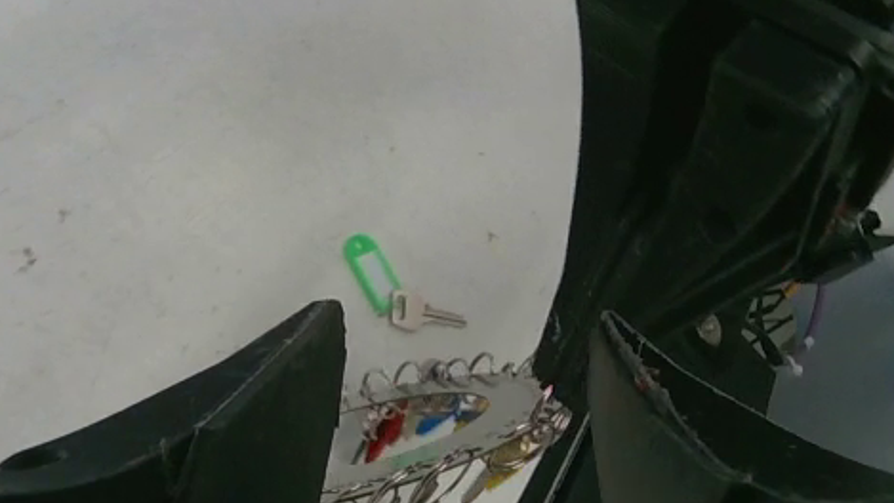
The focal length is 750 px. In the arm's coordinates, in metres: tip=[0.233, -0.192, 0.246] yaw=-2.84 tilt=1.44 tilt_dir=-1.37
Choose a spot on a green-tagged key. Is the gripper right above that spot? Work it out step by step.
Green-tagged key: at (370, 267)
Spot straight below the gripper: (154, 496)
Gap right in the image ~ 0.088 m
Gap up in the image ~ 0.136 m
Image right, in the arm's axes = (cos(yaw), sin(yaw)) = (cos(-2.84), sin(-2.84)) = (-0.955, -0.297)
Image up, in the arm's axes = (-sin(yaw), cos(yaw)) = (0.297, -0.955)
Move = gap right * image right + gap up * image up = 0.088 * (-0.955, -0.297) + 0.136 * (0.297, -0.955) = (-0.044, -0.156) m
Target = tip + move = (0.233, -0.192) + (-0.044, -0.156) = (0.189, -0.348) m
Distance to move = sqrt((-0.044)**2 + (-0.156)**2) = 0.162 m
Lined up (within 0.02 m)? 0.162 >= 0.02, so no
